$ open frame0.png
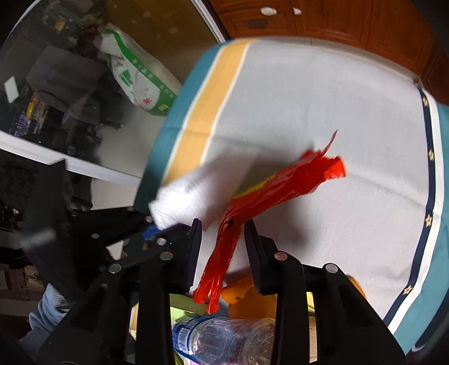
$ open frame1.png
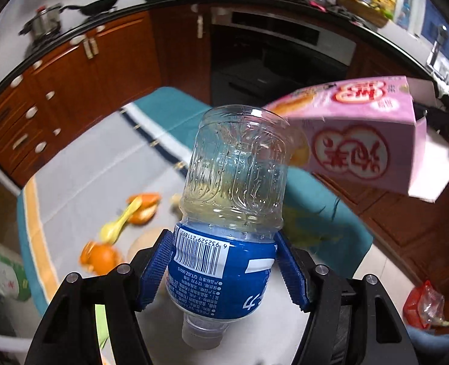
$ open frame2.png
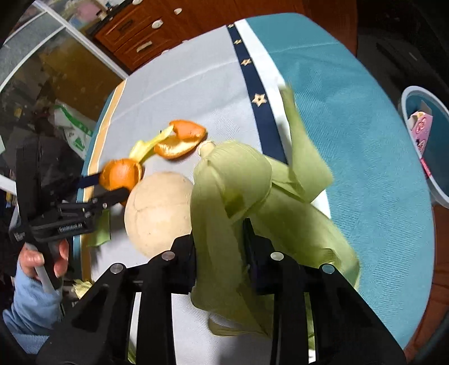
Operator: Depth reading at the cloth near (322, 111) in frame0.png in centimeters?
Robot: 16.9 cm
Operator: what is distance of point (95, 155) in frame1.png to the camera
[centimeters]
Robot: 33.8 cm
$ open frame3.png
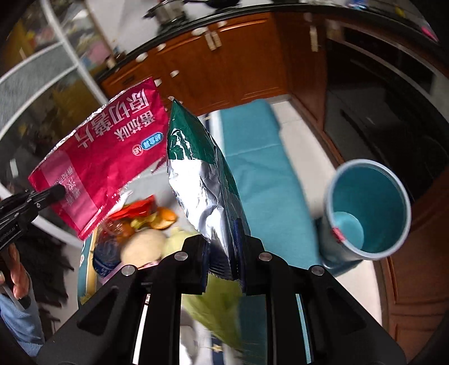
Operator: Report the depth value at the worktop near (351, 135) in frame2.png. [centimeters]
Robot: 12.4 cm
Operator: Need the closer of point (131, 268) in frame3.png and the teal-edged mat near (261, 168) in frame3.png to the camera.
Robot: Point (131, 268) in frame3.png
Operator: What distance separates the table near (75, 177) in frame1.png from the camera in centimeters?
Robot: 30.5 cm
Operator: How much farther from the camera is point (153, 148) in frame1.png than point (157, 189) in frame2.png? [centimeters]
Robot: 19.5 cm
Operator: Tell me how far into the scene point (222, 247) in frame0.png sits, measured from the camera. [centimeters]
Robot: 11.4 cm
